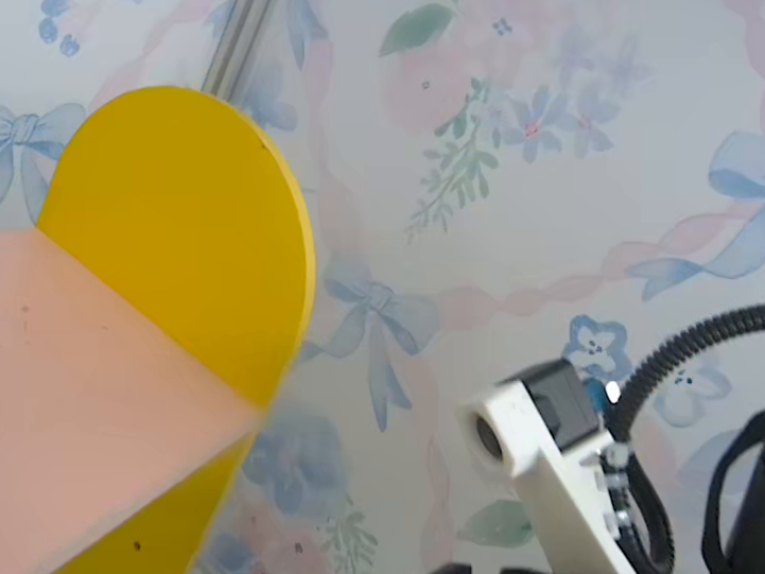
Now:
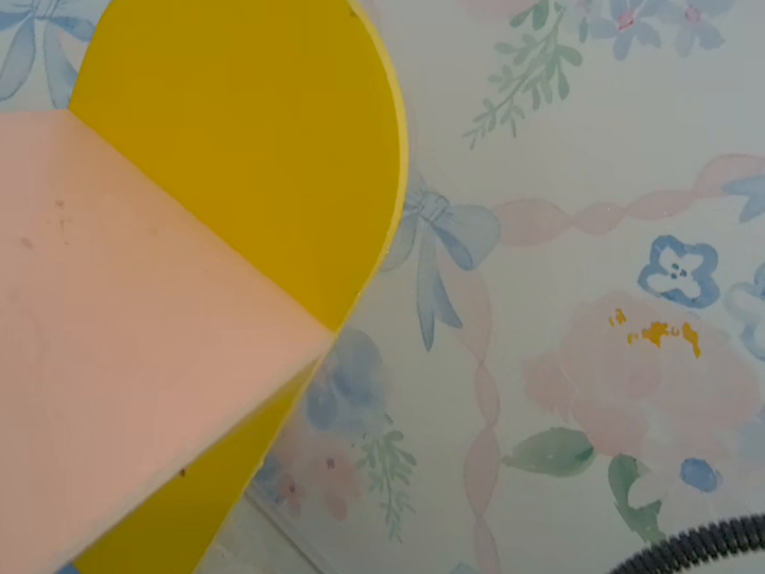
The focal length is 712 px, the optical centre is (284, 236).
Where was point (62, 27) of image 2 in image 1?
[37, 150]
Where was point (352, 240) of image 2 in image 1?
[271, 331]
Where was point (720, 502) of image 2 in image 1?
hidden
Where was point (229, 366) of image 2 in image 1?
[162, 441]
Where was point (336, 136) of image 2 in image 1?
[255, 244]
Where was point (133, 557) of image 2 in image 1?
out of view
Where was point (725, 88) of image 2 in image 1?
[618, 184]
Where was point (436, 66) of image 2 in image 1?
[375, 171]
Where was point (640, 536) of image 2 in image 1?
out of view
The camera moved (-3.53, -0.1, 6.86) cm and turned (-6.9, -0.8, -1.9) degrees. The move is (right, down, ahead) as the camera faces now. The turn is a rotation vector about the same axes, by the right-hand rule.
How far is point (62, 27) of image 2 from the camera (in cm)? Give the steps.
Same point in image 1: (37, 150)
Lens distortion: small, but non-square pixels can throw off triangulation
Depth by eye ≈ 63.2 cm
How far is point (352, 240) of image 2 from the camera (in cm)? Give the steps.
Same point in image 1: (271, 331)
Lens distortion: small
Without the rotation = (271, 331) rotated by (6.9, 0.8, 1.9) degrees = (279, 244)
Disparity in x = 279 − 352 = -73 px
Pixels from centre = 279 − 284 = -5 px
Depth = (focal length × move right − pixels from centre × move ahead) ÷ disparity = (712 × (-3.53) − (-5) × 6.86) ÷ (-73) = (-2513.36 − (-34.3)) ÷ (-73) = -2479.06 ÷ (-73) = 34.0 cm
